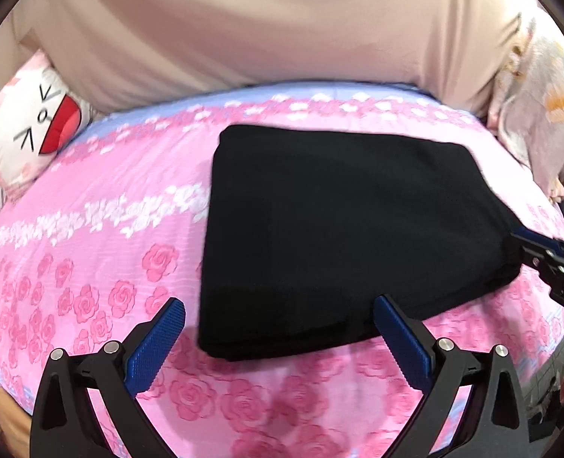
### Of the spot at pixel column 142, row 267 and the spot at pixel column 187, row 118, which has the smaller depth?
[A] the spot at pixel column 187, row 118
[B] the spot at pixel column 142, row 267
B

### Give me the depth of the spot at pixel column 324, row 89.
[A] 81.2 centimeters
[B] 48.3 centimeters
B

### Looking at this photo, is the spot at pixel column 309, row 258 or the spot at pixel column 356, row 156 farther from where the picture was taken?
[A] the spot at pixel column 309, row 258
[B] the spot at pixel column 356, row 156
B

### Find the depth of the spot at pixel column 458, row 123.
[A] 42.6 centimeters
[B] 19.4 centimeters
A

### What depth would a depth sensor at the camera report for the spot at pixel column 370, row 198?
[A] 28.2 centimeters
[B] 49.2 centimeters
[C] 16.1 centimeters
[D] 86.0 centimeters
C

